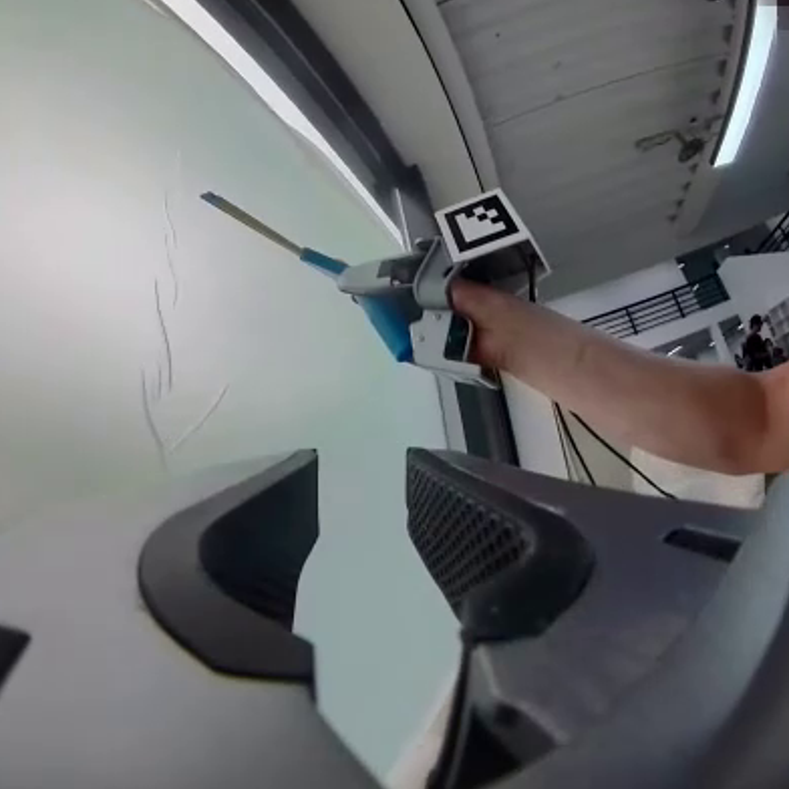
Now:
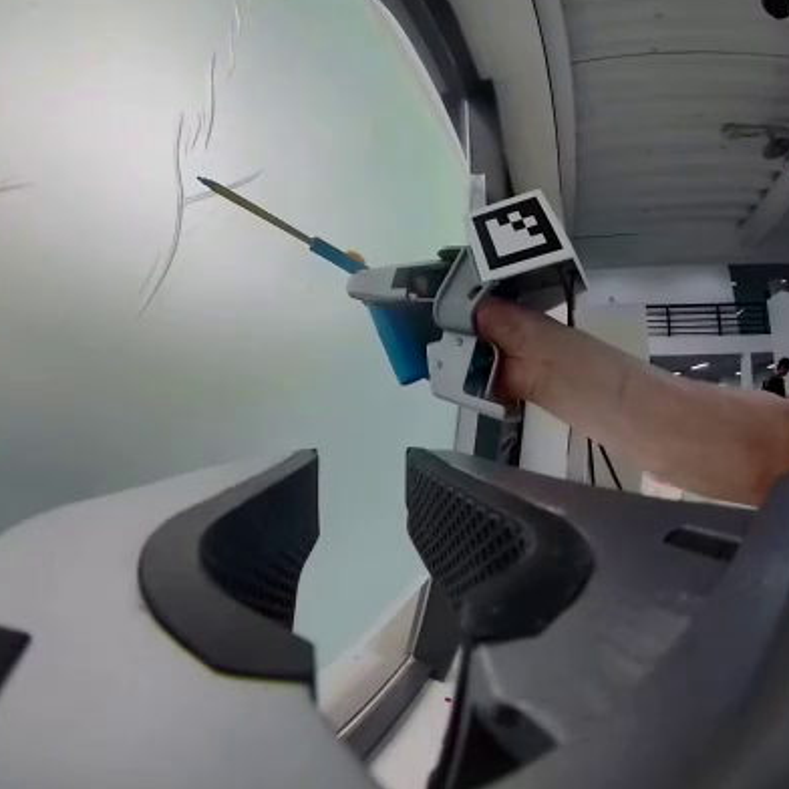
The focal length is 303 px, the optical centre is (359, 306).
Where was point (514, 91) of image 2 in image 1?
[437, 168]
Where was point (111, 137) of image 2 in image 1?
[84, 423]
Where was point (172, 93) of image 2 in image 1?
[125, 349]
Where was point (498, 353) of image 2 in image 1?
moved
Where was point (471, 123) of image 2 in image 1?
[404, 205]
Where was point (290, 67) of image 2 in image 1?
[229, 257]
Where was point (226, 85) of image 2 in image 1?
[173, 313]
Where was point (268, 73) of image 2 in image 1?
[210, 277]
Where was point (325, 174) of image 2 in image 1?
[283, 354]
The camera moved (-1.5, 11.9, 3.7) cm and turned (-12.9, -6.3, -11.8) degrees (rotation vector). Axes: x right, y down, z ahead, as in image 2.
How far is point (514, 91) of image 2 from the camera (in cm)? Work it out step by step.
In image 1: (437, 168)
Lens distortion: too large to triangulate
Depth ≈ 110.7 cm
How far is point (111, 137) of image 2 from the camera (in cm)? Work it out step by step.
In image 1: (84, 423)
Lens distortion: too large to triangulate
Depth ≈ 15.9 cm
